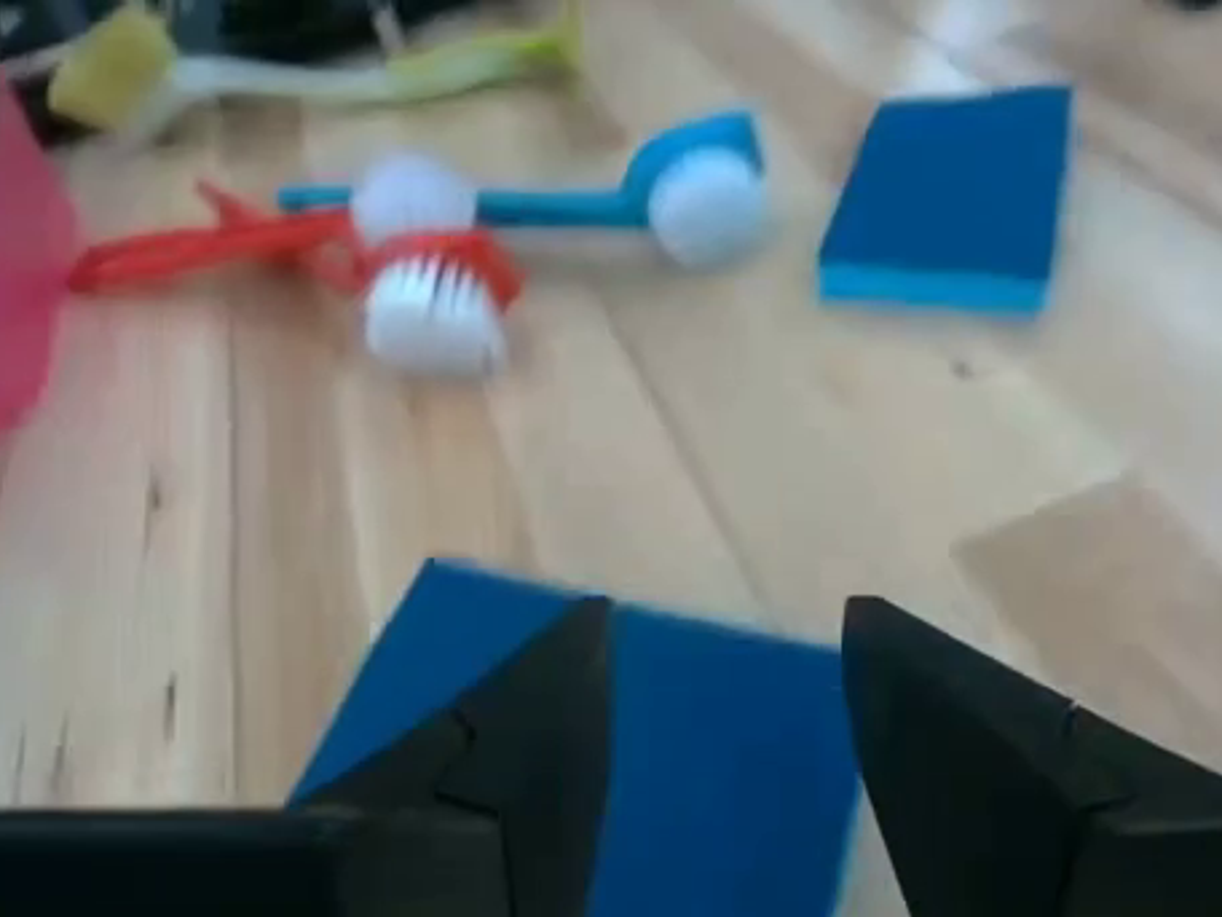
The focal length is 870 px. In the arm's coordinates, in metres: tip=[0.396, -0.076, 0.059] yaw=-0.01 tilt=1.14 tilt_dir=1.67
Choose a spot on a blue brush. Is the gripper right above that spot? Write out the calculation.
Blue brush: at (687, 197)
Where the gripper would land: (802, 850)
Offset right in the picture ≈ -0.008 m
Offset up in the picture ≈ 0.179 m
Picture right, in the arm's axes = (cos(yaw), sin(yaw)) = (cos(-0.01), sin(-0.01)) = (1.000, -0.010)
Picture up, in the arm's axes = (-sin(yaw), cos(yaw)) = (0.010, 1.000)
Move = offset right × picture right + offset up × picture up = -0.008 × (1.000, -0.010) + 0.179 × (0.010, 1.000) = (-0.006, 0.179) m
Target = tip + move = (0.396, -0.076) + (-0.006, 0.179) = (0.390, 0.103) m
Length of the move = √((-0.006)² + 0.179²) = 0.179 m
Lined up (within 0.02 m)? 0.179 ≥ 0.02, so no
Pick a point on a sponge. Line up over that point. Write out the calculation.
Sponge: at (944, 231)
Where the gripper would land: (802, 850)
Offset right in the picture ≈ 0.062 m
Offset up in the picture ≈ 0.162 m
Picture right, in the arm's axes = (cos(yaw), sin(yaw)) = (cos(-0.01), sin(-0.01)) = (1.000, -0.010)
Picture up, in the arm's axes = (-sin(yaw), cos(yaw)) = (0.010, 1.000)
Move = offset right × picture right + offset up × picture up = 0.062 × (1.000, -0.010) + 0.162 × (0.010, 1.000) = (0.064, 0.161) m
Target = tip + move = (0.396, -0.076) + (0.064, 0.161) = (0.460, 0.085) m
Length of the move = √(0.064² + 0.161²) = 0.173 m
Lined up before moving (within 0.02 m)? 0.173 ≥ 0.02, so no
